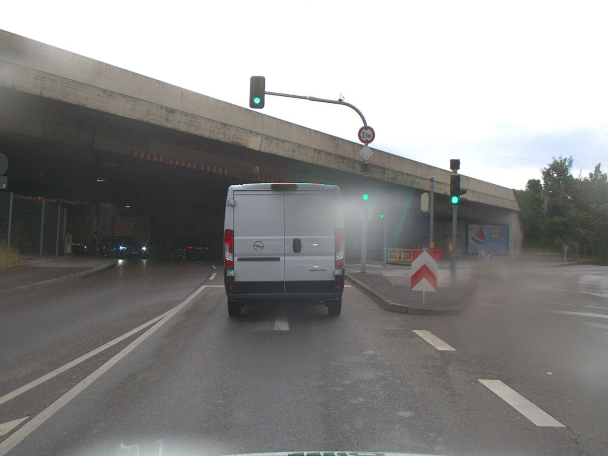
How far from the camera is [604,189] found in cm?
7096

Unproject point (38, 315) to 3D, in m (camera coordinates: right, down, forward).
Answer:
(-4.62, 1.45, 10.69)

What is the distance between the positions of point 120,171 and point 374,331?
26231 millimetres

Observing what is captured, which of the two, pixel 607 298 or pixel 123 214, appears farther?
pixel 123 214

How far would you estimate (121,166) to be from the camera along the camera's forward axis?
30.6 metres

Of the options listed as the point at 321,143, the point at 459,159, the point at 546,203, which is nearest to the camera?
the point at 459,159

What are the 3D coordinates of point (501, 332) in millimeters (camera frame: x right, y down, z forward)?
(3026, 1527, 9421)

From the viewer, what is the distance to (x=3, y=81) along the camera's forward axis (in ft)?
65.7

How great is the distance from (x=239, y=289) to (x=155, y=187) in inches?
1276

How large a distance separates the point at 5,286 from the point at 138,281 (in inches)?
161

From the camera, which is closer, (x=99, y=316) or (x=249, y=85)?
(x=99, y=316)

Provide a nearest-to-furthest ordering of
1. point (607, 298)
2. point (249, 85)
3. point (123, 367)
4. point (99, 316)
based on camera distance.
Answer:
point (123, 367), point (99, 316), point (607, 298), point (249, 85)

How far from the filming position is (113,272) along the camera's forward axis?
68.5 ft

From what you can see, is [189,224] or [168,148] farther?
[189,224]

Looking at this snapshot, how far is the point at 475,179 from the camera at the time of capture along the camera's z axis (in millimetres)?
49262

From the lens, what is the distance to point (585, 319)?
11.6 metres

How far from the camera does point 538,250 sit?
5940 cm

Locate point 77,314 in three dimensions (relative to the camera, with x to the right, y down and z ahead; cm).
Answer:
(-398, 144, 1077)

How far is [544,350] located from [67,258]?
21.9 meters

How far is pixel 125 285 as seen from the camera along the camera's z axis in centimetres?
1644

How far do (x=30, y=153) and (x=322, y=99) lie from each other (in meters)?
14.7

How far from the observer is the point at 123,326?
31.2ft

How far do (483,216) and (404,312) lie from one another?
157ft
